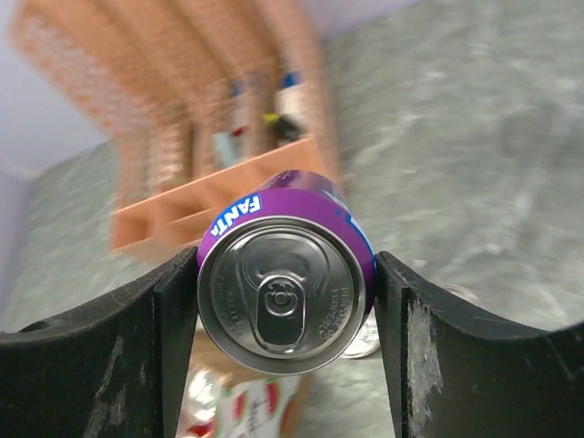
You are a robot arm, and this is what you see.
Query: How far off is pixel (240, 345) from pixel (332, 4) (cm)? A rough figure will do. Use a full sentence.
Result: The distance of pixel (332, 4) from pixel (240, 345) is about 56 cm.
Query: Which is nearer to the camera, would you say: pixel (332, 4) or pixel (419, 388)? Use a full sentence.
Result: Of pixel (332, 4) and pixel (419, 388), the shallower in depth is pixel (419, 388).
Query: Depth of pixel (240, 345) from the viewer (cm)? A rough figure will do. Use a full sentence.
Result: Pixel (240, 345) sits 13 cm from the camera.
Query: From pixel (331, 112), how far is pixel (522, 58) (cm)? A rough figure will do. Use a full sentence.
Result: The real-world distance between pixel (331, 112) and pixel (522, 58) is approximately 25 cm.
Query: Looking at this photo, what's the depth of pixel (420, 308) (cm)? A rough figure will do. Use a full sentence.
Result: Seen from the camera, pixel (420, 308) lies at a depth of 9 cm.
Query: Check whether pixel (522, 58) lies at a greater depth than pixel (305, 1).
Result: no
Query: distance from pixel (305, 1) to pixel (419, 388) (cm)? A rough figure will do. Use a full sentence.
Result: A string stretched from pixel (305, 1) to pixel (419, 388) would measure 58 cm.
Query: Tell me the distance from the viewpoint to pixel (331, 112). Measure in cm. A rough figure will do. Use a full sentence.
Result: The camera sees pixel (331, 112) at a depth of 55 cm.
